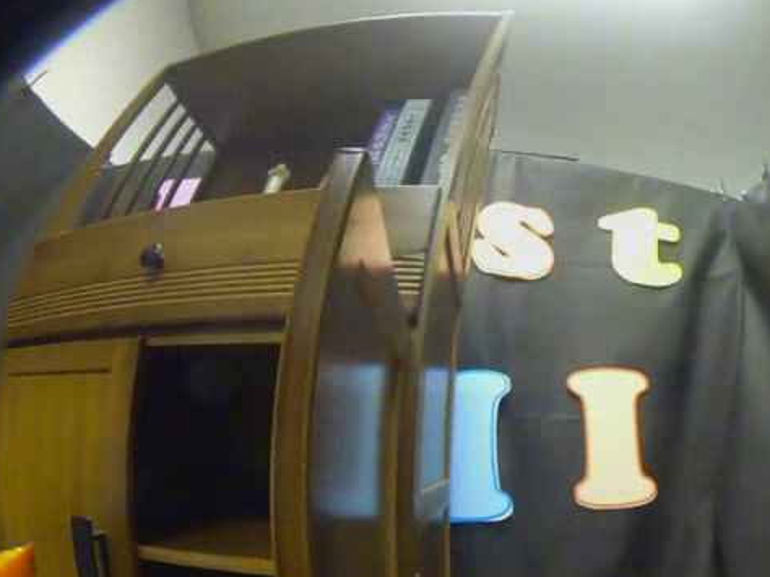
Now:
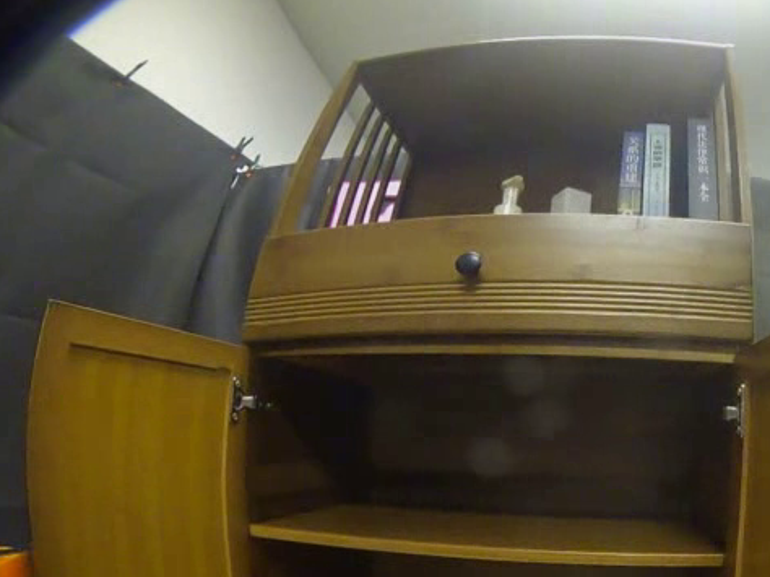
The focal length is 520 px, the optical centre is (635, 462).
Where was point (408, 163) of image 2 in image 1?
[212, 159]
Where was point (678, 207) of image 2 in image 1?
[411, 179]
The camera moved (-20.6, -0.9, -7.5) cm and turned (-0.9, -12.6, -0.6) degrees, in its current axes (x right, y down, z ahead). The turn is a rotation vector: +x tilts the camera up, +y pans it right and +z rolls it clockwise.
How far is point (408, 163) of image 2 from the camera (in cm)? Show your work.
In image 1: (212, 159)
Lens distortion: too large to triangulate
Estimated depth ≈ 76.9 cm
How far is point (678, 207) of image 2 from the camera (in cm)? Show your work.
In image 1: (411, 179)
Lens distortion: too large to triangulate
Estimated depth ≈ 62.1 cm
